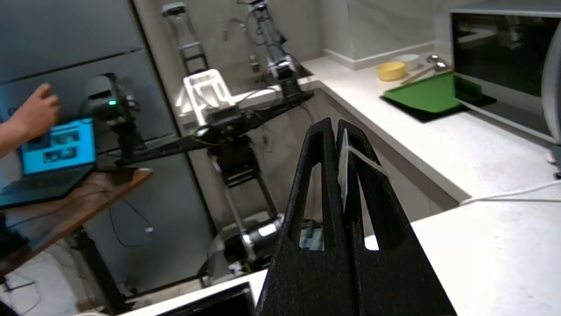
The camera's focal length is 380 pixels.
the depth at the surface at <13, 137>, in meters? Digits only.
0.887
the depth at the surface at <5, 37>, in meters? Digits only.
1.355
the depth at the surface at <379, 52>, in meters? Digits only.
1.700
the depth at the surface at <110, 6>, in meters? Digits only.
1.420
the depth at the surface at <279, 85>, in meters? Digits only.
1.605
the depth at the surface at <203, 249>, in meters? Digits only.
2.022
